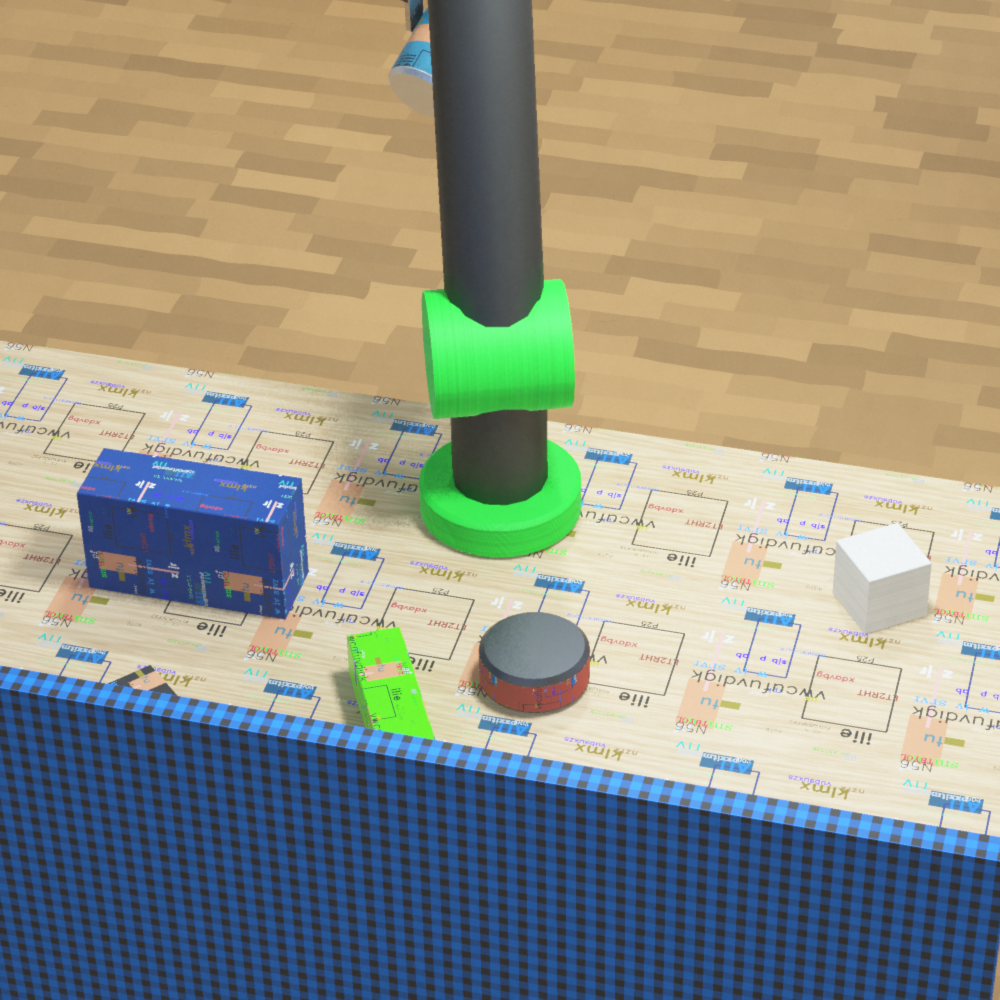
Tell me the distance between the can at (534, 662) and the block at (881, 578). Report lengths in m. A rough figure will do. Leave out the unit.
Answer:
0.3
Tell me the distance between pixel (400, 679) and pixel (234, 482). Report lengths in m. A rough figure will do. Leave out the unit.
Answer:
0.2
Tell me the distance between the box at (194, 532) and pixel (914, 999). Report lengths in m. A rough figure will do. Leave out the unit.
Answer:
0.7
